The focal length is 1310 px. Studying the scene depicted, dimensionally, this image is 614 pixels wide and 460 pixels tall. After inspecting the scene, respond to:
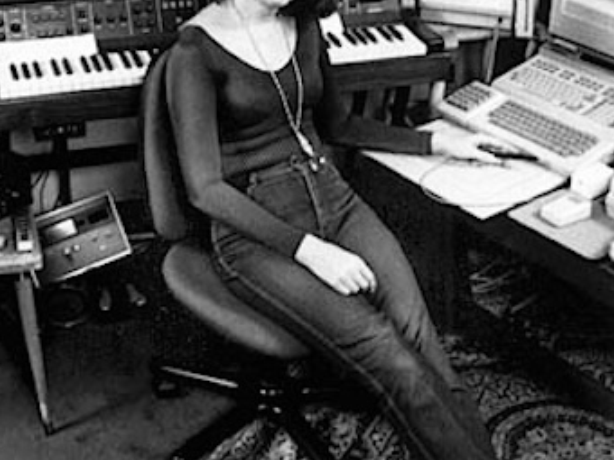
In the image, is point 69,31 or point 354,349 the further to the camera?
point 69,31

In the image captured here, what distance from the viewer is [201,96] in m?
2.68

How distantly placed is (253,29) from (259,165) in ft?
0.97

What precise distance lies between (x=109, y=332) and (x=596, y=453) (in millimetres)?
1323

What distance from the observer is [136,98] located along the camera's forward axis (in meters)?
3.05

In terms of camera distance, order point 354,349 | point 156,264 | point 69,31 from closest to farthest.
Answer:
point 354,349 → point 69,31 → point 156,264

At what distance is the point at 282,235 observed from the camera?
2675 millimetres

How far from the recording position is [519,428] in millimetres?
3243

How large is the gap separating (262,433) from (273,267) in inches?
24.0

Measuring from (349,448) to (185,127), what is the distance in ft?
3.07

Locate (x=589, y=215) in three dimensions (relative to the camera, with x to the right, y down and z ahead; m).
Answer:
(0.59, -0.03, 2.73)

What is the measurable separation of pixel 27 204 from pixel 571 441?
4.68ft

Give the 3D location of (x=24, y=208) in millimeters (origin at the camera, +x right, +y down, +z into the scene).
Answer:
(-673, -52, 3128)

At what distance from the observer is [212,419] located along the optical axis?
3.27 metres

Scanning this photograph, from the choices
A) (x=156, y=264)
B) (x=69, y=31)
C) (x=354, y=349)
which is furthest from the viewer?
(x=156, y=264)

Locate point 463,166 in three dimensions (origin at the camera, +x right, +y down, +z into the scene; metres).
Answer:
(0.35, -0.14, 2.92)

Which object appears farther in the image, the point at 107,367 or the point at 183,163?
the point at 107,367

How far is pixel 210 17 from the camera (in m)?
2.80

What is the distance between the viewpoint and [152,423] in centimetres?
325

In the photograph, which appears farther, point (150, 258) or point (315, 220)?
point (150, 258)

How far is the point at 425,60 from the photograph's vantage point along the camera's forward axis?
3296 mm

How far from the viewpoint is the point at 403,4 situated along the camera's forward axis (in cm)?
341

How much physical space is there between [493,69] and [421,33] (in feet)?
1.64
